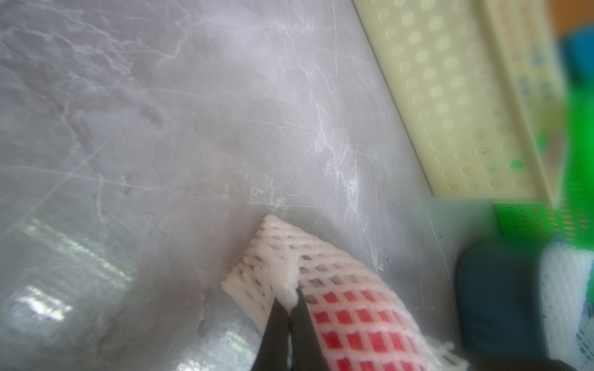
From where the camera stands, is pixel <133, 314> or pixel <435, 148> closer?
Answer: Pixel <133, 314>
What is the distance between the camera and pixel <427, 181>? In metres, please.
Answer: 0.224 meters
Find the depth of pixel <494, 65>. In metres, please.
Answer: 0.140 meters
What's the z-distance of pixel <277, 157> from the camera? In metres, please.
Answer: 0.135 meters
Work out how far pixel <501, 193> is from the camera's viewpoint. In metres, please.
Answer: 0.174 meters
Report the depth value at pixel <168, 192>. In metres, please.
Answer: 0.102 meters
